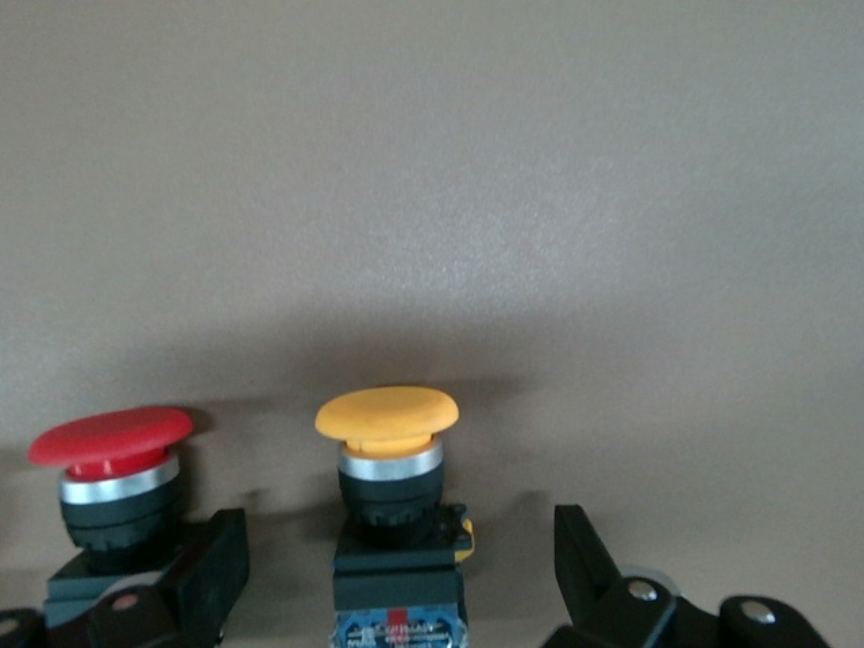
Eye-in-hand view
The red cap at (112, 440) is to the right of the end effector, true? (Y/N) N.
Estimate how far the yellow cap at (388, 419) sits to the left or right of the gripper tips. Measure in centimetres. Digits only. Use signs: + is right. -0.2
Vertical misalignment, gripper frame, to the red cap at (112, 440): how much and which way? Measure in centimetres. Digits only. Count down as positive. -3.2
